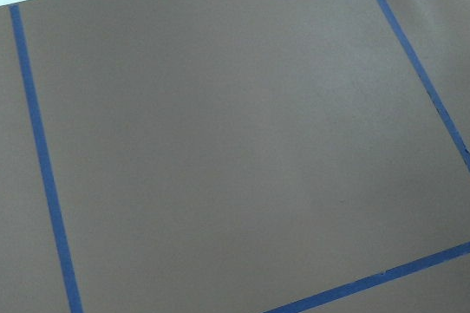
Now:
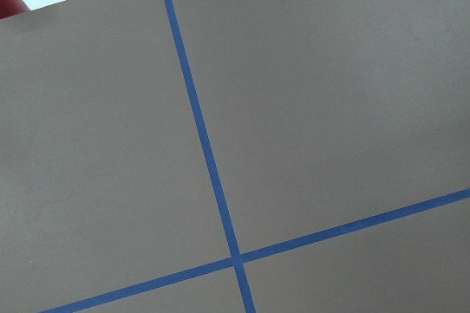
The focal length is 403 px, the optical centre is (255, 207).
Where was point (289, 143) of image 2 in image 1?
[166, 218]
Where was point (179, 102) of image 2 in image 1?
[25, 164]
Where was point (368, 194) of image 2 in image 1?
[260, 283]
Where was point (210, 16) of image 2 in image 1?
[74, 55]
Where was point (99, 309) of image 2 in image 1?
out of view
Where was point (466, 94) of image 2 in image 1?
[373, 160]
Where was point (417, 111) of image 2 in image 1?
[319, 179]
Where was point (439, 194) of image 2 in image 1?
[343, 281]
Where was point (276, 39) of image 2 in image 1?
[155, 87]
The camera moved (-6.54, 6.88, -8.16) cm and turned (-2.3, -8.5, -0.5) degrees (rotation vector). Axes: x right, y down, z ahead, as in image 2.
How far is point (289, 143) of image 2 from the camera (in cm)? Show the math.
Match in image 1: (166, 218)
Lens distortion: small
With the camera's turn undone = (166, 218) rotated by (2.3, 8.5, 0.5) degrees = (227, 201)
Parallax in x = 227 - 289 = -62 px
Pixels from centre = 227 - 255 = -28 px
Depth = (focal length * move right - pixels from centre * move ahead) / parallax = (403 * (-6.54) - (-28) * (-8.16)) / (-62) = (-2635.62 - 228.48) / (-62) = -2864.1 / (-62) = 46.2 cm
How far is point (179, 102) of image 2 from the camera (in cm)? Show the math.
Match in image 1: (25, 164)
Lens distortion: small
With the camera's turn undone = (25, 164) rotated by (2.3, 8.5, 0.5) degrees = (98, 149)
Parallax in x = 98 - 179 = -81 px
Pixels from centre = 98 - 255 = -157 px
Depth = (focal length * move right - pixels from centre * move ahead) / parallax = (403 * (-6.54) - (-157) * (-8.16)) / (-81) = (-2635.62 - 1281.12) / (-81) = -3916.74 / (-81) = 48.4 cm
